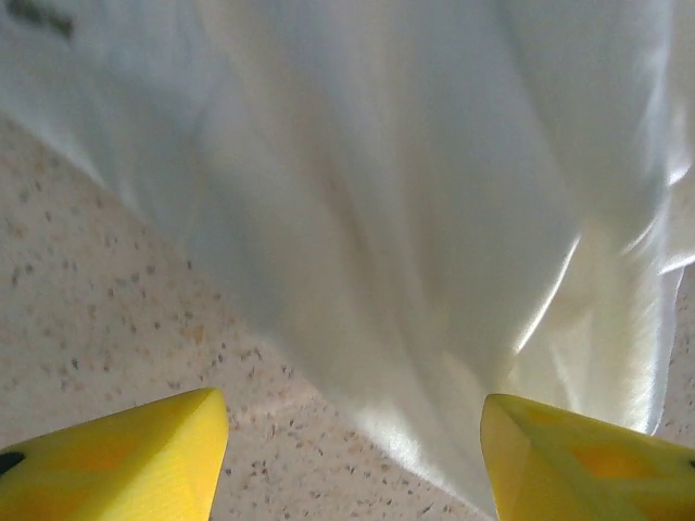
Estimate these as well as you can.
what depth is pixel (289, 240) at
I need it in centimetres. Just the number.
14.3
Compute the depth of pixel (124, 254) in camera coordinates. I need it in centimetres. Just the number.
13.1
Need to know if pixel (313, 419) is further from the camera than pixel (35, 215). (yes/no)
Yes.
Which of pixel (292, 345) or pixel (123, 70) is the shorter distance from the camera?
pixel (123, 70)
What distance is pixel (237, 85) from the camera at? I need it in centimetres. Just the number.
13.5
